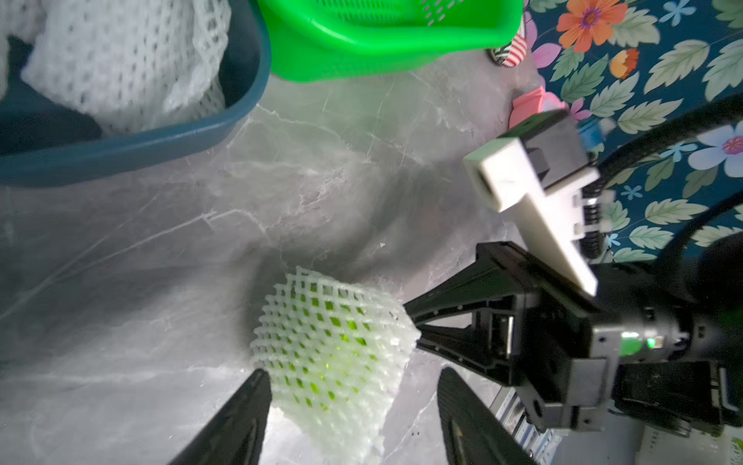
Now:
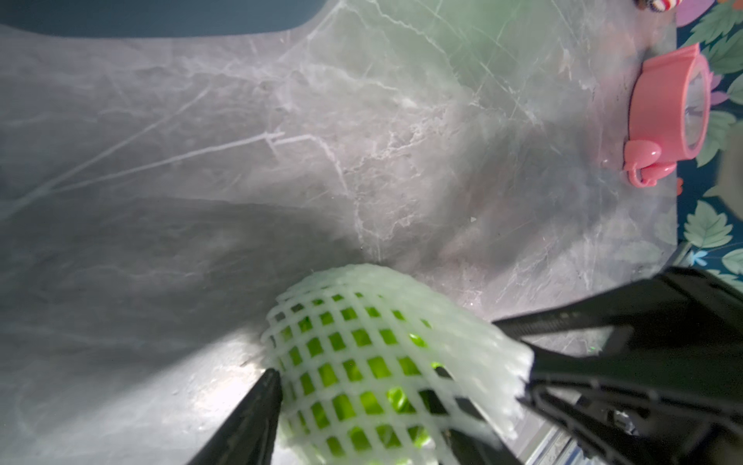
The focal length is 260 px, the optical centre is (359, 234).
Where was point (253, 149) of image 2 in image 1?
[194, 227]
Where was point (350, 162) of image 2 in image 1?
[271, 222]
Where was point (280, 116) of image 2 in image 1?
[212, 201]
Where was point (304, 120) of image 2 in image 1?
[231, 200]
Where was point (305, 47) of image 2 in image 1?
[225, 153]
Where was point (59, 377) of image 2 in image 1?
[62, 409]
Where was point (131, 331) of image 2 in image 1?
[113, 368]
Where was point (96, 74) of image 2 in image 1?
[82, 201]
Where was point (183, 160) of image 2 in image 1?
[144, 243]
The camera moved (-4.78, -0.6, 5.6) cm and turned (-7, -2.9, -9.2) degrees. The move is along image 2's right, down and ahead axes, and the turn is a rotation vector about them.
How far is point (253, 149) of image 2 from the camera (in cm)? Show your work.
Same point in image 1: (194, 227)
Lens distortion: small
Without the rotation = (194, 227) rotated by (7, 2.9, 9.2) degrees = (215, 171)
Shift in x = 215 − 253 = -38 px
Pixels from centre = 215 − 359 = -144 px
Depth = (focal length × move right − pixels from centre × move ahead) ÷ shift = (260 × (-4.78) − (-144) × 5.6) ÷ (-38) = (-1242.8 − (-806.4)) ÷ (-38) = -436.4 ÷ (-38) = 11.5 cm
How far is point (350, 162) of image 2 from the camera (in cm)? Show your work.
Same point in image 1: (271, 222)
Lens distortion: small
Without the rotation = (271, 222) rotated by (7, 2.9, 9.2) degrees = (290, 177)
Shift in x = 290 − 350 = -60 px
Pixels from centre = 290 − 359 = -69 px
Depth = (focal length × move right − pixels from centre × move ahead) ÷ shift = (260 × (-4.78) − (-69) × 5.6) ÷ (-60) = (-1242.8 − (-386.4)) ÷ (-60) = -856.4 ÷ (-60) = 14.3 cm
